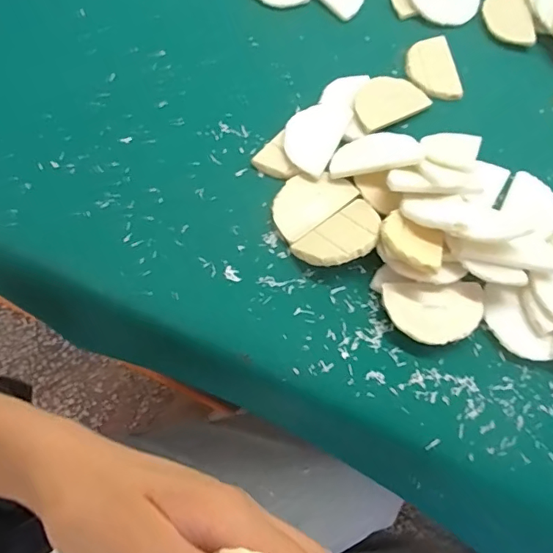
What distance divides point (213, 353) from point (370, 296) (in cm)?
11.9

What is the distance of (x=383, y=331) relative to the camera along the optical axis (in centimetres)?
35.1

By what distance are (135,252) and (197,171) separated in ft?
0.274

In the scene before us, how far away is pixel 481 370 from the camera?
34.2 centimetres

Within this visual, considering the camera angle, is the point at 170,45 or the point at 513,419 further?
the point at 170,45

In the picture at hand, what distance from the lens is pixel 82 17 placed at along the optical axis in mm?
458

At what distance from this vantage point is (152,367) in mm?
385

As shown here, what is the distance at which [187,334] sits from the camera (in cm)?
34.8

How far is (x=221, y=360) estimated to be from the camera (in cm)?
34.7

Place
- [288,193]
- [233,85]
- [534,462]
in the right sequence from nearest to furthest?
[534,462] → [288,193] → [233,85]

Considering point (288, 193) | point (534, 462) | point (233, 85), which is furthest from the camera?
point (233, 85)

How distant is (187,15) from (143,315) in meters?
0.288

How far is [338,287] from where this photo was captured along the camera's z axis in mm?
363

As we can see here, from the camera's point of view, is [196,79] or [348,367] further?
[196,79]

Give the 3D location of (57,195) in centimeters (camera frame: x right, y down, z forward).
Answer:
(-16.6, -6.1, 38.3)

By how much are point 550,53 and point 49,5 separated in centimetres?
45.9

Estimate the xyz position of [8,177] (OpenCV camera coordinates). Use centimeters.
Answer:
(-20.6, -7.6, 38.9)

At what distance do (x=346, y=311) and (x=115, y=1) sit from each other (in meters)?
0.357

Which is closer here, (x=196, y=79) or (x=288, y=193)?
(x=288, y=193)

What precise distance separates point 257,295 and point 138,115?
18.8 cm

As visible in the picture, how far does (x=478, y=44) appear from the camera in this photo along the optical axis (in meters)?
0.459

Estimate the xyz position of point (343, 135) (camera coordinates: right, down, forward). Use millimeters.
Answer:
(54, -114, 406)

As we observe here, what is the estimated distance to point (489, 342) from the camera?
1.145 ft
